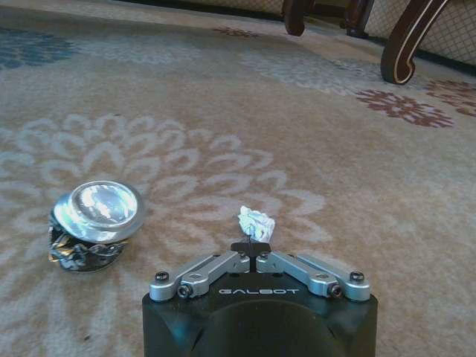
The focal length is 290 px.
- what depth is the small white scrap at
Roughly is fine. Answer in a sentence.
- I'd estimate 272 mm.
- What gripper opening do I need for the small white scrap? Roughly is fine. Tell me briefly.
- About 35 mm across.
